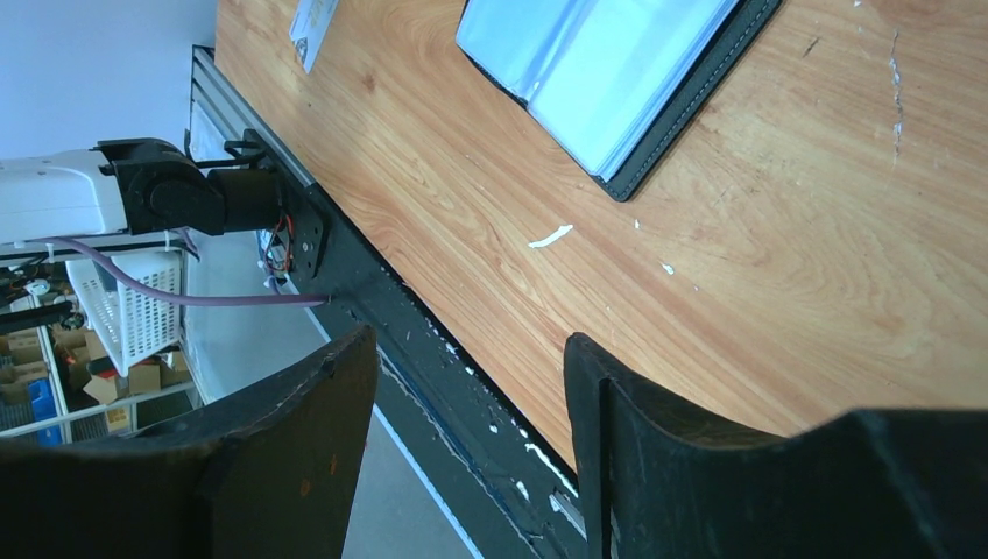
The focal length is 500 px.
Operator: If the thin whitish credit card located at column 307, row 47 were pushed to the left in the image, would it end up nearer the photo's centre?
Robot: no
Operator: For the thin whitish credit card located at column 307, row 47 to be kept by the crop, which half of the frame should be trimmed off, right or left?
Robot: right
